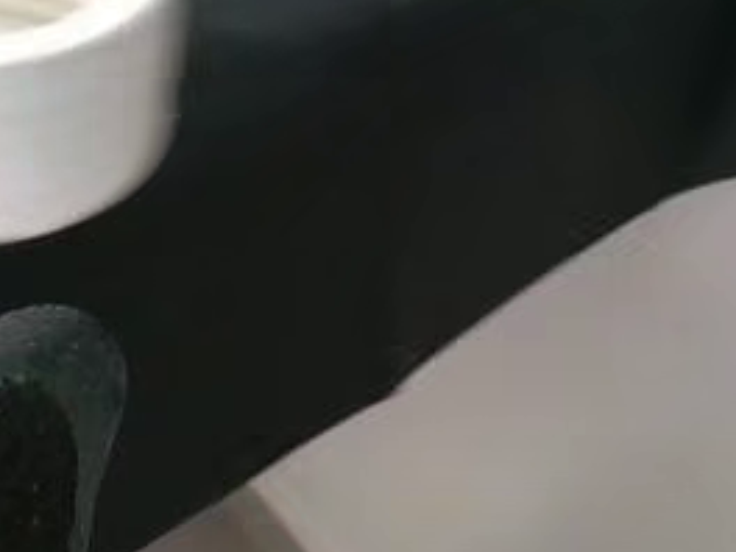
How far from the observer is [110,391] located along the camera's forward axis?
0.099m

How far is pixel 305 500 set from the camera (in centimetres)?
83.4

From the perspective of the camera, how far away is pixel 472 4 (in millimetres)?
289

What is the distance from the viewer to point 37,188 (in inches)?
7.72

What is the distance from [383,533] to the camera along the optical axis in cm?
78.7

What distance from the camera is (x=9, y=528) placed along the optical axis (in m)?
0.077

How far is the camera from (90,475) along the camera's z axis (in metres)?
0.094

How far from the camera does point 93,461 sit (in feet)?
0.310

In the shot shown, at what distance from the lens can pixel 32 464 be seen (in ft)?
0.265
